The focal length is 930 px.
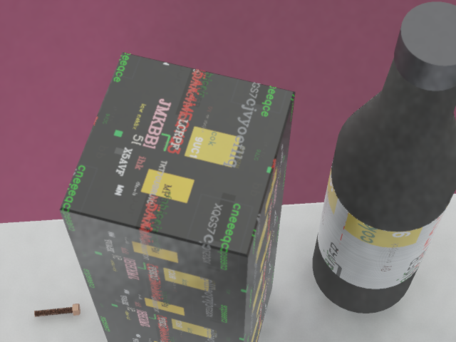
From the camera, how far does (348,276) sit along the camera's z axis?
1.648ft

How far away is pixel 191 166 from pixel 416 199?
0.122 m

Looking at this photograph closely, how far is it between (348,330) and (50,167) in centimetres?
106.7

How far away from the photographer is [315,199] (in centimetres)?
150.9

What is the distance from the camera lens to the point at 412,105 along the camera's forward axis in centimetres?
37.3

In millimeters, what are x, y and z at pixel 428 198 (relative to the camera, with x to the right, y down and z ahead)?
(90, 12, 418)

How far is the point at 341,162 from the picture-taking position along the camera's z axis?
0.429 metres

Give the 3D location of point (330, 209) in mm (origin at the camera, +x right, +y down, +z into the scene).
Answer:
(52, 20, 468)

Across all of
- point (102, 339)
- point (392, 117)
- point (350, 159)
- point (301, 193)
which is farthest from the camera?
point (301, 193)

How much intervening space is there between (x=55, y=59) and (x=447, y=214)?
1.173 metres

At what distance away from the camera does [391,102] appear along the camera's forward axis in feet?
1.255

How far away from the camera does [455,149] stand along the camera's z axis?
41.2cm

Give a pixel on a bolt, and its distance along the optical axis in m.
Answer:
(58, 311), 0.538 m

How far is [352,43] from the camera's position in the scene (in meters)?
1.655

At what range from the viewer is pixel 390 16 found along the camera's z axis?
5.520 ft

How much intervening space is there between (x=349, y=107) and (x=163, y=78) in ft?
4.104

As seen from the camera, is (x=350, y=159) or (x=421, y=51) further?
(x=350, y=159)

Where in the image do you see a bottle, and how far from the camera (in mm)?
[392, 171], 407 mm

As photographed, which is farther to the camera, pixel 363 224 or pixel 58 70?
pixel 58 70
